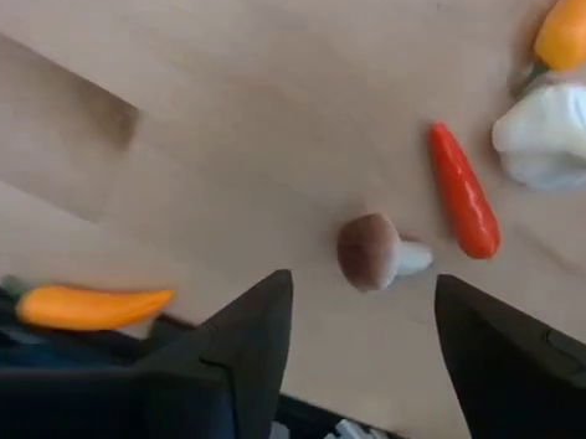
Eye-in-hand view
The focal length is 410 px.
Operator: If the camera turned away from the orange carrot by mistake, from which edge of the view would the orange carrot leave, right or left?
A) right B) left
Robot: A) right
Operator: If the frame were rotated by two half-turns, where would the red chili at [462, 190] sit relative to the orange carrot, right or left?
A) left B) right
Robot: A) left
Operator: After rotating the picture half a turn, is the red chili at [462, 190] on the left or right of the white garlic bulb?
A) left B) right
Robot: B) right
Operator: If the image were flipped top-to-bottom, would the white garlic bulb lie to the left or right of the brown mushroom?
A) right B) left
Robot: A) right
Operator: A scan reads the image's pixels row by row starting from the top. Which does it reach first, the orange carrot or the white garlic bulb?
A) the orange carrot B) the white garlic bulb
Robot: A) the orange carrot
